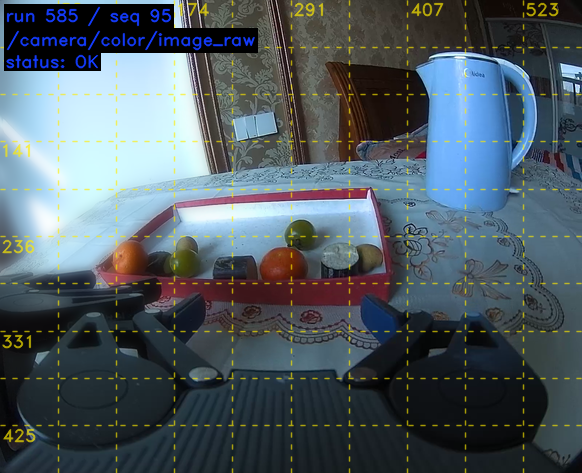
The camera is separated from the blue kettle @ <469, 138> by 29.7 centimeters.
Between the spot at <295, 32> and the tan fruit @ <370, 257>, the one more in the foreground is the tan fruit @ <370, 257>.
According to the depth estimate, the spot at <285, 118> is 106.7 centimeters from the camera.
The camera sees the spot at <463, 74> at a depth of 25.9 centimeters.
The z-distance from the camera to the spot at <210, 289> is 23.8 centimeters.
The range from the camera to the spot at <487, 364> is 4.9 centimeters.
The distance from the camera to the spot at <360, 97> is 113.7 centimeters.
